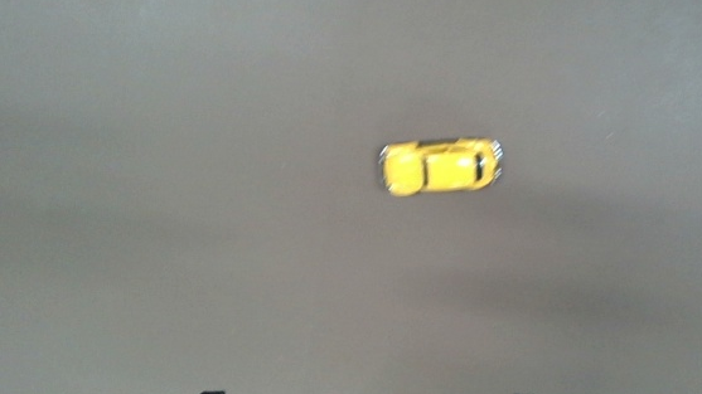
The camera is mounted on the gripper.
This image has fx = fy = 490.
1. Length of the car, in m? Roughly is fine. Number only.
0.11
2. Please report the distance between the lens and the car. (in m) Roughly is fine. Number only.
0.44
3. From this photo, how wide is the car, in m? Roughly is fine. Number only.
0.05
